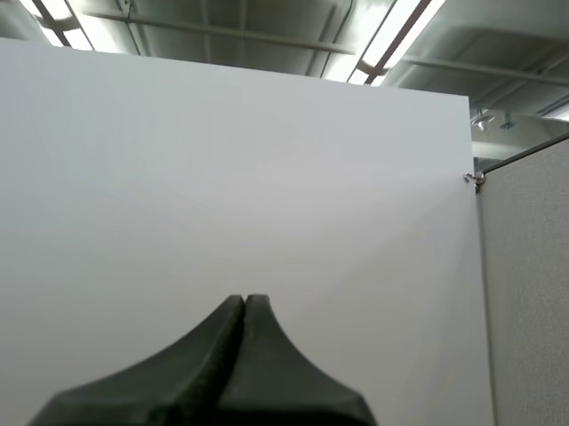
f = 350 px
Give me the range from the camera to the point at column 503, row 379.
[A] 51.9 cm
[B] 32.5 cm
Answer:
A
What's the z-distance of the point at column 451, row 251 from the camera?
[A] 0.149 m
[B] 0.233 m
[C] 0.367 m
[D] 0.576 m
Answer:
D
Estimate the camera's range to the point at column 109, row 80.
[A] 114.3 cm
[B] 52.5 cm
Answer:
B
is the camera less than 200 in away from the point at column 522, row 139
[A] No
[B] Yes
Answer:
B
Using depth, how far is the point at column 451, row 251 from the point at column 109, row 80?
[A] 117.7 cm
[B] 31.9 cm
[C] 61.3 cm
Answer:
C
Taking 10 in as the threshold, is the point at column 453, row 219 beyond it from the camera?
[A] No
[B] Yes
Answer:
B
